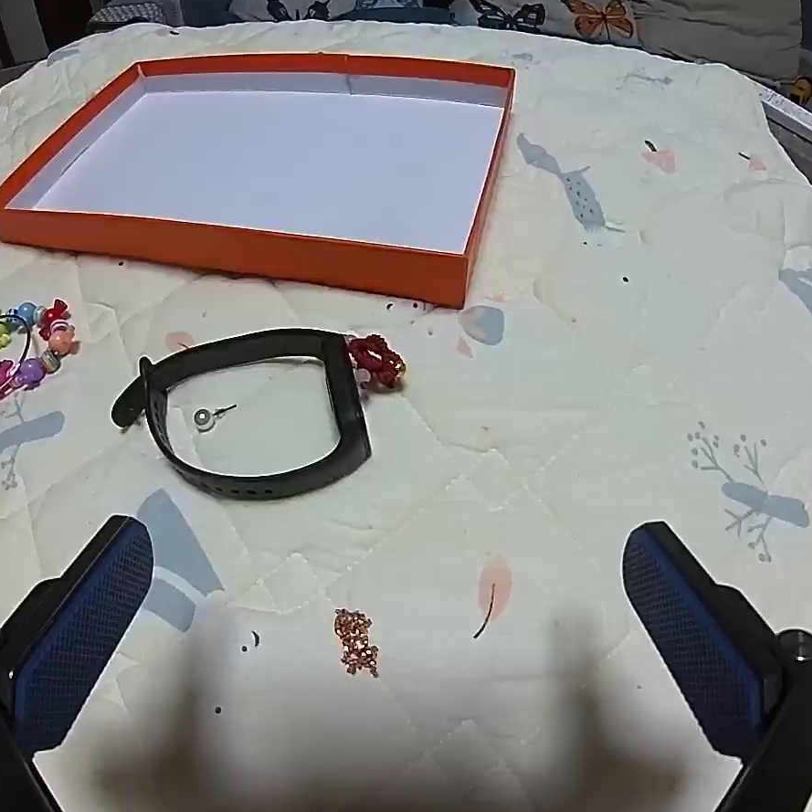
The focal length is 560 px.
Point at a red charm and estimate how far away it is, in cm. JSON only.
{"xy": [379, 364], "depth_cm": 20.5}
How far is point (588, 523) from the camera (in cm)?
17.5
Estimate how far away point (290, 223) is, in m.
0.277
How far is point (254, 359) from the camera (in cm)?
22.2
